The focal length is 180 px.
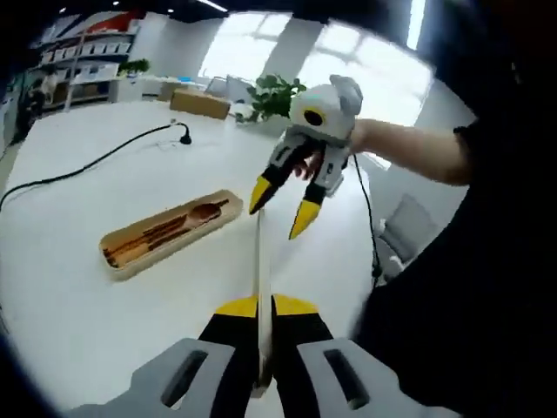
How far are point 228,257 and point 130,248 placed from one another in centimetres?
13.0

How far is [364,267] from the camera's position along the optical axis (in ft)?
1.179

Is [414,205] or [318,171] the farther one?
[414,205]

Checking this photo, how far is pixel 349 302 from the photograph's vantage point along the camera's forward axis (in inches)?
10.32

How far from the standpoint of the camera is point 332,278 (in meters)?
0.293

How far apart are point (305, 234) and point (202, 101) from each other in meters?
0.775

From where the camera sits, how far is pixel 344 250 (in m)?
0.377

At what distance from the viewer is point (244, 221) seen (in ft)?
1.017

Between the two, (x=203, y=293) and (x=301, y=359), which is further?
(x=203, y=293)

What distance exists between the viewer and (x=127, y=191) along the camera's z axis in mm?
234

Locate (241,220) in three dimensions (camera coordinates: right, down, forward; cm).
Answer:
(-5.4, 1.5, 30.8)

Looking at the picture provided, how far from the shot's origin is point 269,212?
36.5 centimetres

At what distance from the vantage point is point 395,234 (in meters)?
1.282

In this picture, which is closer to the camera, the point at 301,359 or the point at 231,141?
the point at 301,359

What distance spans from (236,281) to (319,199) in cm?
14.1

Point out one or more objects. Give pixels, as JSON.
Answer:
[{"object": "bench", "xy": [70, 305]}, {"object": "lid", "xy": [259, 261]}]

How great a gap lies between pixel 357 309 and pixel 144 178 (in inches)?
17.44

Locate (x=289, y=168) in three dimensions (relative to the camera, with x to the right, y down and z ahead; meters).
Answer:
(0.022, -0.059, 0.245)
